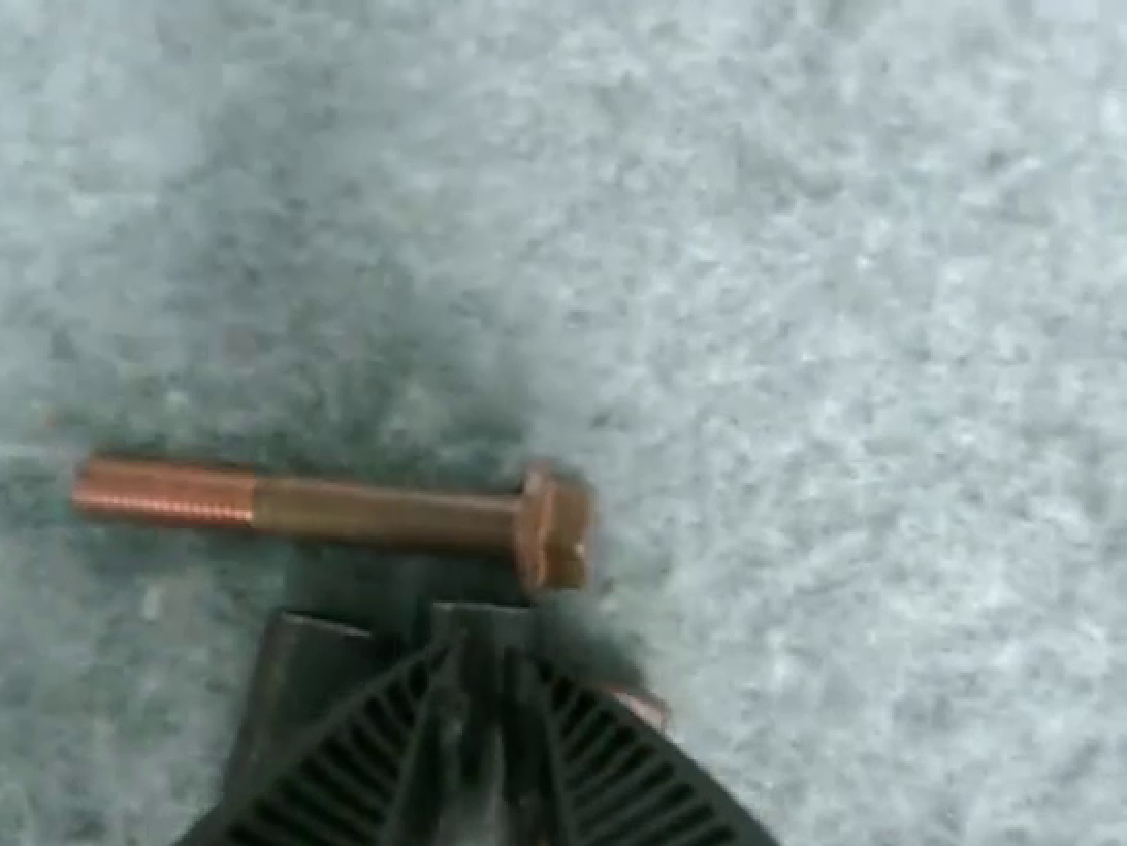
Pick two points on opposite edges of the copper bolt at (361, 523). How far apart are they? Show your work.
Real size ≈ 6.5 cm
Opposite edges: (101, 517), (590, 529)
Apparent size = √((590 - 101)² + (529 - 517)²) = 489 px
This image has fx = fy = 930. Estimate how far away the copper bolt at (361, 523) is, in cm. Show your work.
Depth = focal length · real size / apparent size = 930 · 6.5 / 489 = 12.4 cm
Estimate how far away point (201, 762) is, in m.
0.128
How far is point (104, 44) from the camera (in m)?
0.138
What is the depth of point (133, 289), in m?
0.134
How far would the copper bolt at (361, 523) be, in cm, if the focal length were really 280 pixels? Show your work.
Depth = focal length · real size / apparent size = 280 · 6.5 / 489 = 3.7 cm
